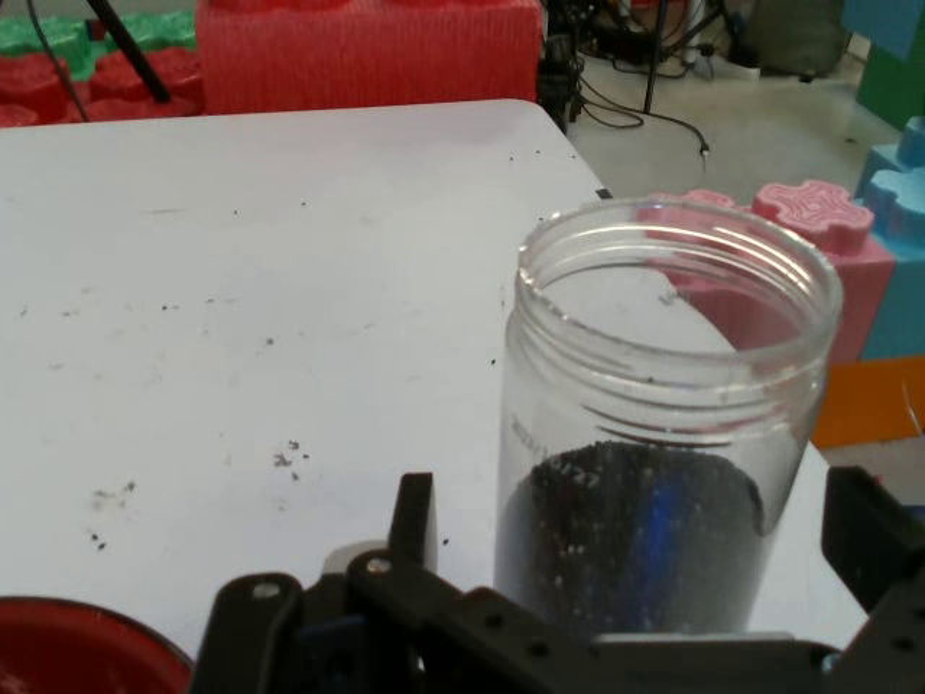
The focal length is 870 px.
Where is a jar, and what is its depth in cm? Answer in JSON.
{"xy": [672, 324], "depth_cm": 19.9}
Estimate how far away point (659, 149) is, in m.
2.040
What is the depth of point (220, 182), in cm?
61.3
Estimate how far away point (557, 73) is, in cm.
200.8
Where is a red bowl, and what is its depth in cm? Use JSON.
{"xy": [62, 647], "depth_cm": 24.7}
